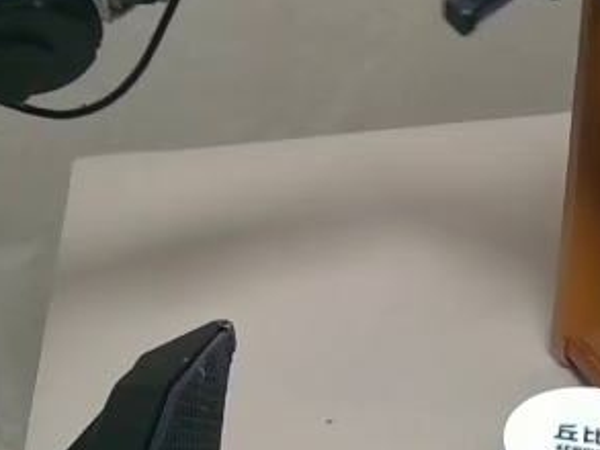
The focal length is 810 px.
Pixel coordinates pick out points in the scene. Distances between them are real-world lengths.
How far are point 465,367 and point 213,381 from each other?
11.94 inches

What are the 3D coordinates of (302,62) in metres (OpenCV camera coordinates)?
(0.005, -0.178, 0.918)

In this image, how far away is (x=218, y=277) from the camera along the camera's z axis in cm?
48.6

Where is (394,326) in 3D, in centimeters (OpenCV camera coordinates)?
(5.0, 5.3, 42.2)

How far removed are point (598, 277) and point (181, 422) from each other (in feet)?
1.00

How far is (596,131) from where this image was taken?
1.069ft

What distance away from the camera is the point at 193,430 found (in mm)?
91

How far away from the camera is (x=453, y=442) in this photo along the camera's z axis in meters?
0.34

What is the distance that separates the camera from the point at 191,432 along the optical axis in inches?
3.54

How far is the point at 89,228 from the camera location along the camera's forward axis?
55.7cm

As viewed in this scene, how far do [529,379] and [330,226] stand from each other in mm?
195

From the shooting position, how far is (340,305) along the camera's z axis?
44.5 centimetres

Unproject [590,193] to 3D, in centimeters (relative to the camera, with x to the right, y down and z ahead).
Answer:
(12.4, -1.4, 33.6)

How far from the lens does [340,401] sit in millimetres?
374

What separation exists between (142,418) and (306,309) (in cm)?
36.3

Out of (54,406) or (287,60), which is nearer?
(54,406)

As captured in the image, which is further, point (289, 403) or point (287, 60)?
point (287, 60)

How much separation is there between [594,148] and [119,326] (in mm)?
264

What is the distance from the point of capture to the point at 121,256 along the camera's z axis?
0.52 meters

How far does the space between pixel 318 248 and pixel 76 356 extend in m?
0.16
